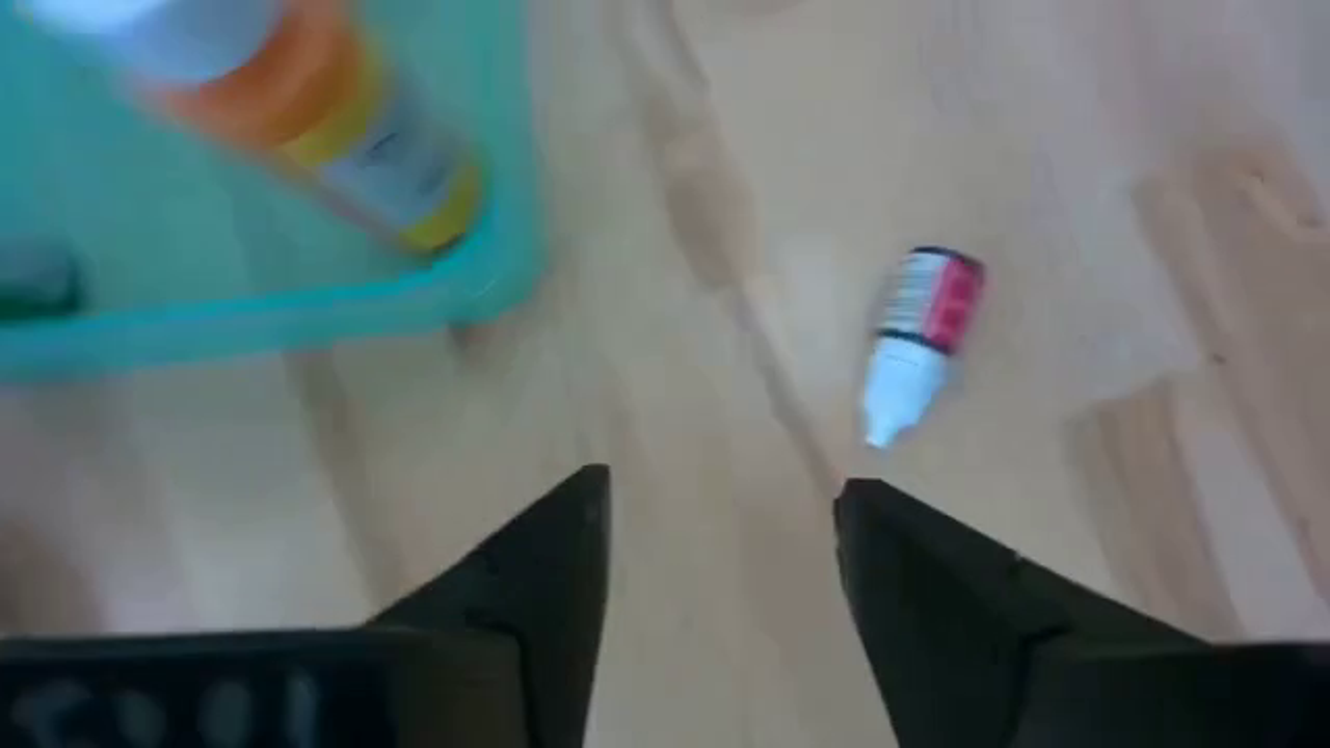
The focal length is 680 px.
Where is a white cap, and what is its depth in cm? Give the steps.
Pixel: (907, 366)
Edges: (882, 447), (916, 344)
Size in the image = √((916 - 882)² + (447 - 344)²) = 108 px
True size ≈ 2.5 cm
Depth = focal length · true size / size in the image = 680 · 2.5 / 108 = 15.7 cm
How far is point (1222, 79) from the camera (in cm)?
17.3
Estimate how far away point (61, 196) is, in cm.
18.5
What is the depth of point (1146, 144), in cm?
17.3
